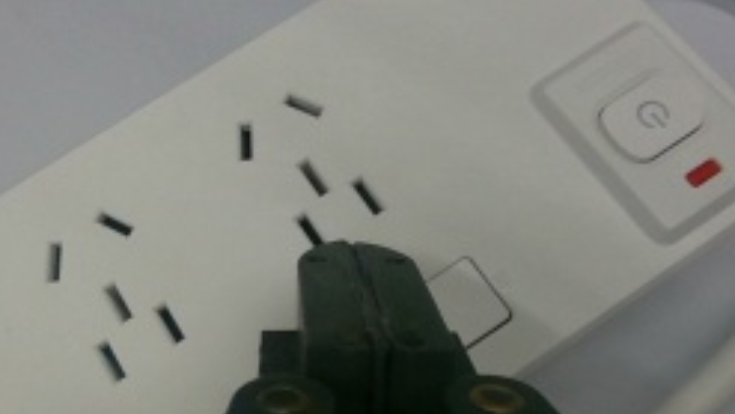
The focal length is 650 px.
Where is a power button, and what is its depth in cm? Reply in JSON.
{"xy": [650, 117], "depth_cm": 12.2}
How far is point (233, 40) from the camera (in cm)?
16.6
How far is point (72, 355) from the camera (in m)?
0.12
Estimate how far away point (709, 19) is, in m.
0.15
